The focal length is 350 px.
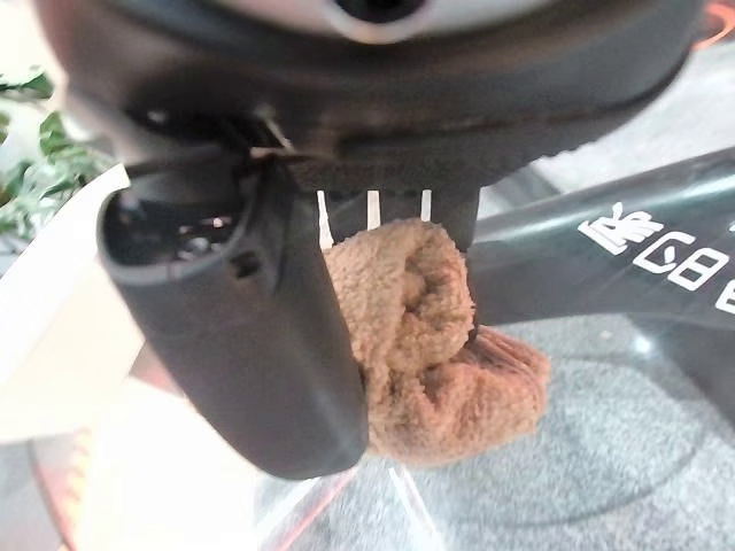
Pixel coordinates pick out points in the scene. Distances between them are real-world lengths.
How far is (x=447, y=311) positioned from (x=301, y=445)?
1.75 inches

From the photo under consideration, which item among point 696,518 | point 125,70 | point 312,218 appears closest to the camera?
point 125,70

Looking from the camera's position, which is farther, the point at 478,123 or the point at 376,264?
the point at 376,264

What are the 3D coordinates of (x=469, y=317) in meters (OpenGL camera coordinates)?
(0.025, -0.007, -0.086)

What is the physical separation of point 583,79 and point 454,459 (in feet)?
0.264

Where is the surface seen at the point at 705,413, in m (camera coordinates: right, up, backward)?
(0.153, -0.057, -0.157)

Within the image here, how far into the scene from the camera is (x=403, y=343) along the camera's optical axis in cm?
8.1

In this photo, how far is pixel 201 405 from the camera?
0.065 metres

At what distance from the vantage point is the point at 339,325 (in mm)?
70

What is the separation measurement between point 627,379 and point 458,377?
5.73 inches

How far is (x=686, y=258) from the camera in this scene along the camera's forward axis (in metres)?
0.155

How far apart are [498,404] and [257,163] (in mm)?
76

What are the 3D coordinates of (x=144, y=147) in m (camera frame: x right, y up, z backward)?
(-0.032, 0.020, -0.049)

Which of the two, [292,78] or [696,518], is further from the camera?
[696,518]

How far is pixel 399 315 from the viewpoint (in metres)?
0.080

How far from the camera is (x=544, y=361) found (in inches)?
3.89

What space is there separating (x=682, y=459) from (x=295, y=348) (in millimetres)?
190

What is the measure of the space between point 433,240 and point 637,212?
0.153 metres

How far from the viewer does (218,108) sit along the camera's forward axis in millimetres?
46

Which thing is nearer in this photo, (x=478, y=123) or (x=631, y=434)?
(x=478, y=123)

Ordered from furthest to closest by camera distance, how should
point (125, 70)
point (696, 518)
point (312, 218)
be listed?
point (696, 518) > point (312, 218) > point (125, 70)

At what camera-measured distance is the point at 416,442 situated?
81 mm

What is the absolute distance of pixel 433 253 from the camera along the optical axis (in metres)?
0.086
